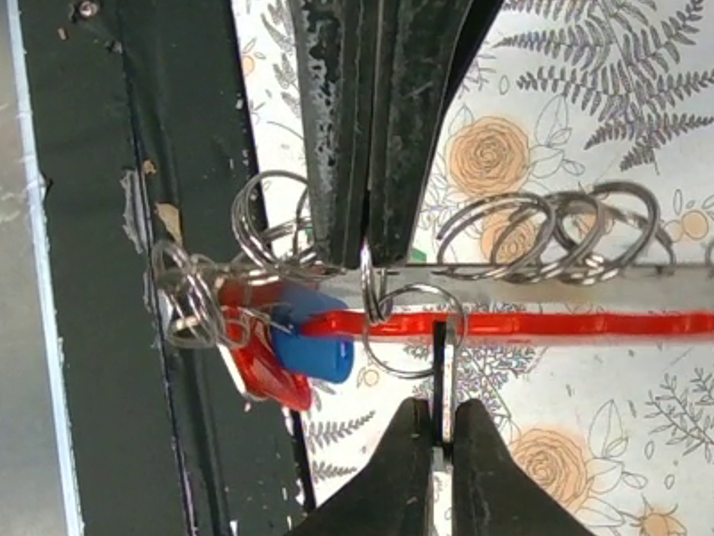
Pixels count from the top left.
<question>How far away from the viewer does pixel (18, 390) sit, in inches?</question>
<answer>Roughly 16.6 in</answer>
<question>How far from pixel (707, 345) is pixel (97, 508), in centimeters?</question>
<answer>Roughly 30.4 cm</answer>
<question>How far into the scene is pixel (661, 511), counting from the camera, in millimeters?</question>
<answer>Roughly 311 mm</answer>
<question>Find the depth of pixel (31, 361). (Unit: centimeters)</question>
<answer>Roughly 42.3 cm</answer>
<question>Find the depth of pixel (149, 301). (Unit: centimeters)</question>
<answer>Roughly 40.4 cm</answer>
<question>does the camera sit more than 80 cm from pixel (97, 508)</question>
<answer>Nope</answer>
